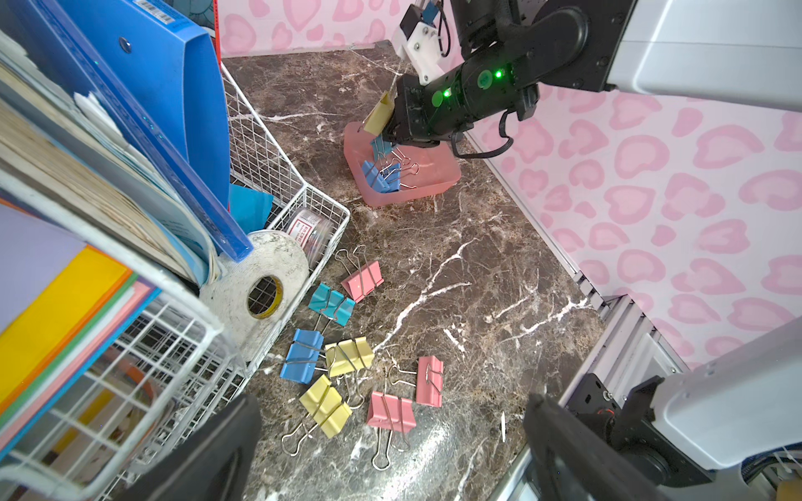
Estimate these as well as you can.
Looking at the image, the tape roll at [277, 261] is positioned relative to the pink clip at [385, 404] in this vertical direction: up.
In the image, the sideways direction away from the tape roll for the gripper is right.
